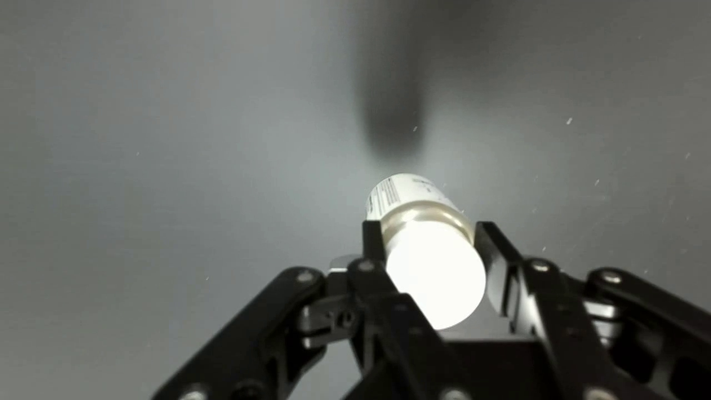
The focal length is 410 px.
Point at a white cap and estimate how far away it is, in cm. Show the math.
Position in the image: (435, 265)
Endpoints: (401, 230), (474, 309)
Size in the image = sqrt((474 - 401)^2 + (309 - 230)^2) = 108 px
Real size: about 4.1 cm
Depth = focal length * real size / size in the image = 410 * 4.1 / 108 = 15.6 cm
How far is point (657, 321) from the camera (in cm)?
10.1
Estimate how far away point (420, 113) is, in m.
0.330
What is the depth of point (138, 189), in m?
0.364
